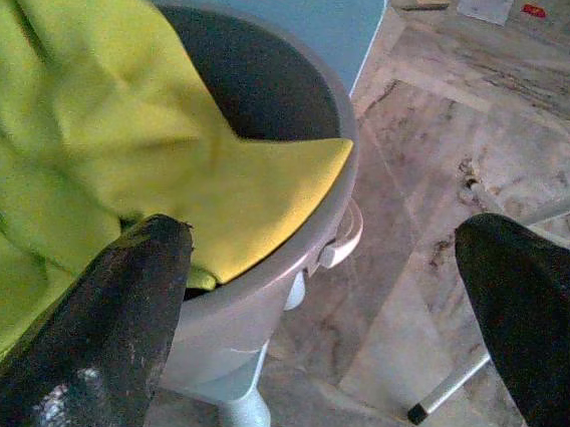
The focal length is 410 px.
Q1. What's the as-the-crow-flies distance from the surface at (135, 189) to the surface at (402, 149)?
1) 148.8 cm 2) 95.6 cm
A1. 2)

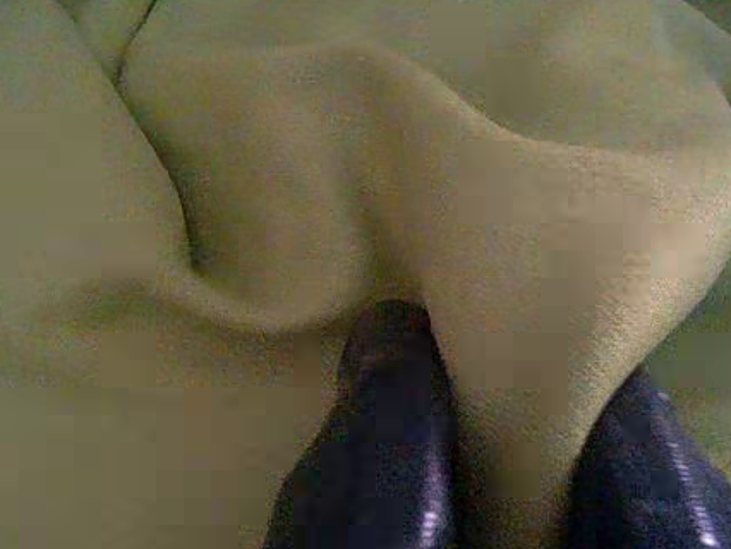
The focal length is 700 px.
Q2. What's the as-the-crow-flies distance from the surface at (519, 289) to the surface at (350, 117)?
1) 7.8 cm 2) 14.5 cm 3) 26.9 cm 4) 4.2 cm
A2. 4)

